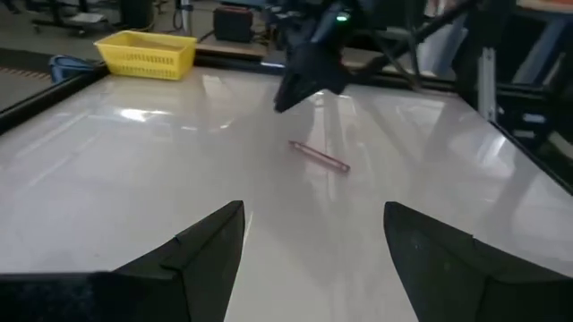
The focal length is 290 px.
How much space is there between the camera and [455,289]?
6.8 centimetres

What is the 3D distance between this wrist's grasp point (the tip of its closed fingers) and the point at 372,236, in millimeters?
190

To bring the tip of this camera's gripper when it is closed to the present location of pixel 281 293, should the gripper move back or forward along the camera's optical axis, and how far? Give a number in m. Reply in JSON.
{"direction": "forward", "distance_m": 0.113}

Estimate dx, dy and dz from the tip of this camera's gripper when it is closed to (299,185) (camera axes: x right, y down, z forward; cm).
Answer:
(0.2, 0.6, 22.2)

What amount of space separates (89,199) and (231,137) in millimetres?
181

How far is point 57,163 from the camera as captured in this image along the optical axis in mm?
320

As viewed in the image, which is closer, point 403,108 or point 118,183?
point 118,183

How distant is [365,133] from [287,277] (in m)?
0.28

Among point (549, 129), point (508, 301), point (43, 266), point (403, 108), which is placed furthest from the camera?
point (549, 129)

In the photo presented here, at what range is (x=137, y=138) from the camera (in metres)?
0.38

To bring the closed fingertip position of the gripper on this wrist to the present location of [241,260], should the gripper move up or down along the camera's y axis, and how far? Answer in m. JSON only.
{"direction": "down", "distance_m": 0.062}

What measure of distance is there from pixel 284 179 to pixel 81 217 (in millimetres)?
202

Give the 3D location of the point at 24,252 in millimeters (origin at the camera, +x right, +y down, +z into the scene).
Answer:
(-210, 71, 228)

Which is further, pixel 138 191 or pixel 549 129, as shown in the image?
pixel 549 129

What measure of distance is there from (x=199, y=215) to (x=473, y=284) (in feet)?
0.83

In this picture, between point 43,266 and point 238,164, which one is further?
point 238,164

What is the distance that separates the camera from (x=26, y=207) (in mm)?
265

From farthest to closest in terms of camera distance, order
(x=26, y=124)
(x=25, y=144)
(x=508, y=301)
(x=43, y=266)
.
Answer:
1. (x=26, y=124)
2. (x=25, y=144)
3. (x=43, y=266)
4. (x=508, y=301)

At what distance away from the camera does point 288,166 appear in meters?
0.36

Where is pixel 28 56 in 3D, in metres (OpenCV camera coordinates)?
(-2.467, -1.014, 2.717)

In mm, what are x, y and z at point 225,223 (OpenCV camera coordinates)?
(-19, 17, 85)

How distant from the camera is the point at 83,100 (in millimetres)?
449

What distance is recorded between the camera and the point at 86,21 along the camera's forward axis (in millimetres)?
3444

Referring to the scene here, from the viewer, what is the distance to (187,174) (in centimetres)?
32.7

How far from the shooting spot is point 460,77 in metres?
0.62

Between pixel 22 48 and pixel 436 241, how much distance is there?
400.9cm

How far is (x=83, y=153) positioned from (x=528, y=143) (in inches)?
34.24
